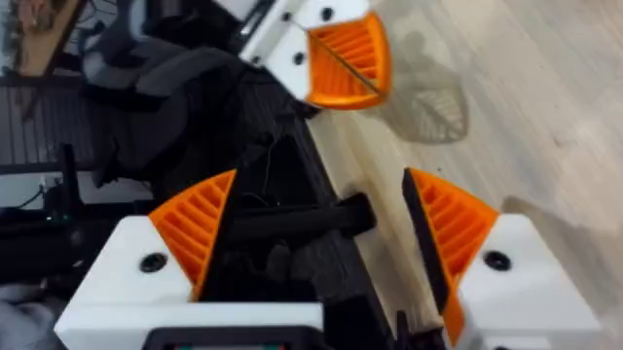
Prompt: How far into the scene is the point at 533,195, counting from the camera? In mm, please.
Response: 326

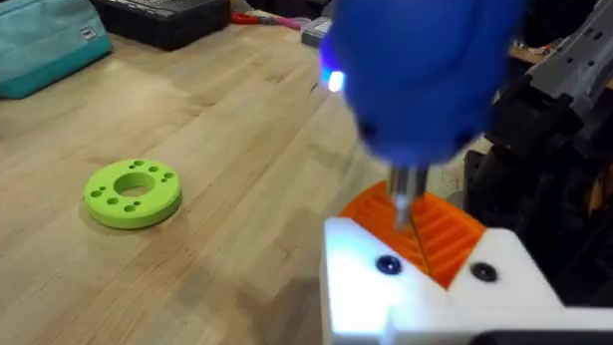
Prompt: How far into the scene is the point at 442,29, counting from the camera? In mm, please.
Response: 77

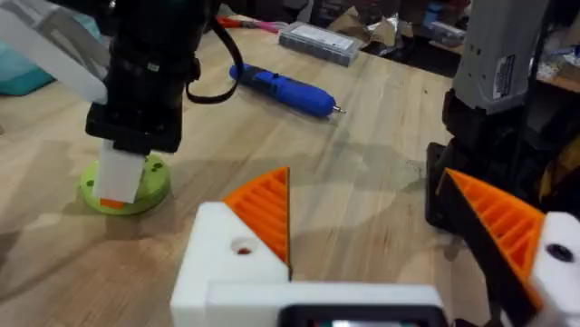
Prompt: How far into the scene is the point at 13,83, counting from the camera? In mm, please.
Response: 459

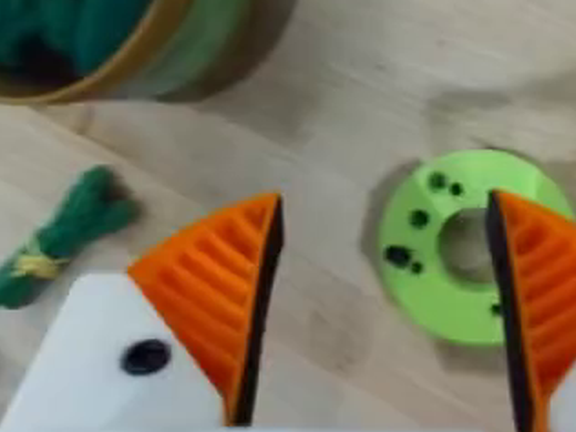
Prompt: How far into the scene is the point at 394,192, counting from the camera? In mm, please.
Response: 320

